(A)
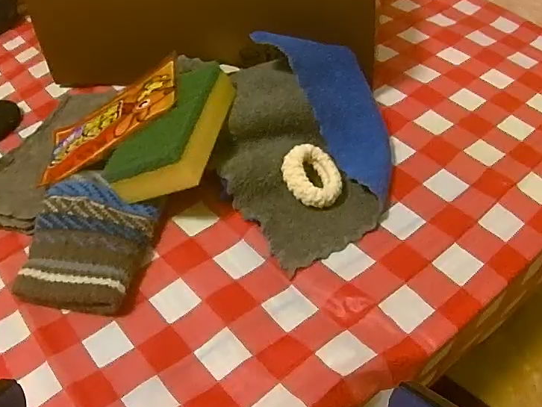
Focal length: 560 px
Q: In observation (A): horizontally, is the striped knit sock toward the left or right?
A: Left.
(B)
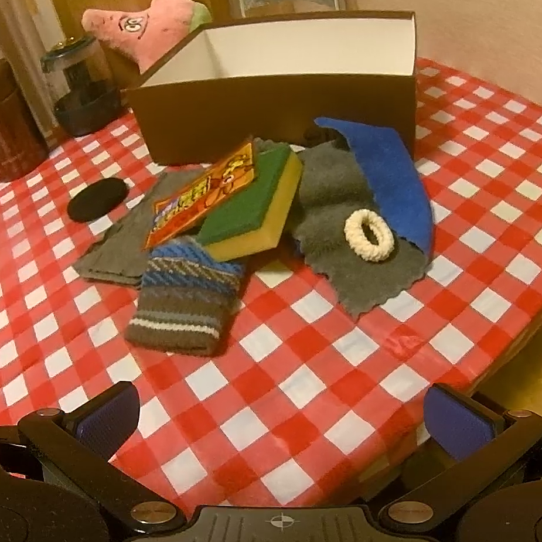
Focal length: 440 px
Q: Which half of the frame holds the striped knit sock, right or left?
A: Left.
